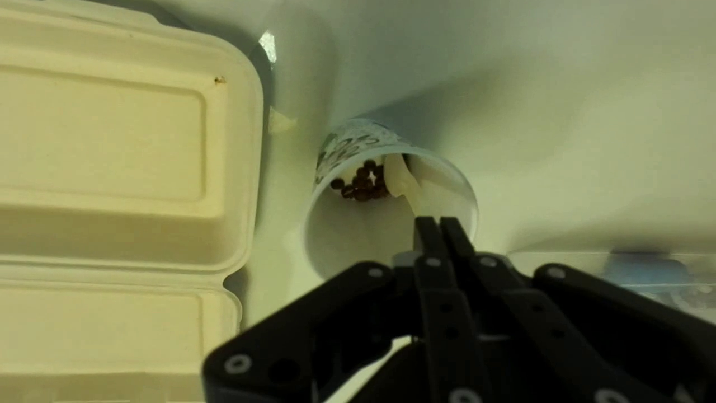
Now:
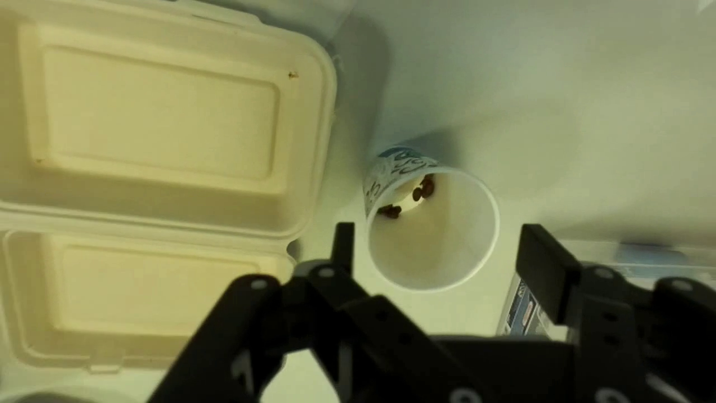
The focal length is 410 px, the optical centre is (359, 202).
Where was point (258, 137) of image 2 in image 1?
[185, 154]
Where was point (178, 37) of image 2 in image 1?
[69, 39]
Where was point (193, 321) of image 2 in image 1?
[135, 357]
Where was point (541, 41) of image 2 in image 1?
[517, 29]
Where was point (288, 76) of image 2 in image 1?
[214, 82]
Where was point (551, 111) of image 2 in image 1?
[530, 111]
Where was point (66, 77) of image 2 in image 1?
out of view
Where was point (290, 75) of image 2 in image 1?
[215, 80]
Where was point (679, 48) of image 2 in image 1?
[679, 33]
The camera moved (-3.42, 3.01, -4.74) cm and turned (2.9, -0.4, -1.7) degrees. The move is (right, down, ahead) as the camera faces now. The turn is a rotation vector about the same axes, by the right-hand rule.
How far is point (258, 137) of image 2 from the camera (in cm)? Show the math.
Match in image 1: (185, 154)
Lens distortion: small
Corrected for the turn = (185, 154) rotated by (-2.9, 0.4, 1.7) degrees = (190, 170)
Shift in x = 190 - 258 = -68 px
Pixels from centre = 190 - 359 = -169 px
Depth = (focal length * move right - pixels from centre * move ahead) / shift = (410 * (-3.42) - (-169) * (-4.74)) / (-68) = (-1402.2 - 801.06) / (-68) = -2203.26 / (-68) = 32.4 cm
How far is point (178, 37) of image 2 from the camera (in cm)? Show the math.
Match in image 1: (69, 39)
Lens distortion: small
Corrected for the turn = (69, 39) rotated by (-2.9, 0.4, 1.7) degrees = (83, 55)
Shift in x = 83 - 178 = -95 px
Pixels from centre = 83 - 359 = -276 px
Depth = (focal length * move right - pixels from centre * move ahead) / shift = (410 * (-3.42) - (-276) * (-4.74)) / (-95) = (-1402.2 - 1308.24) / (-95) = -2710.44 / (-95) = 28.5 cm
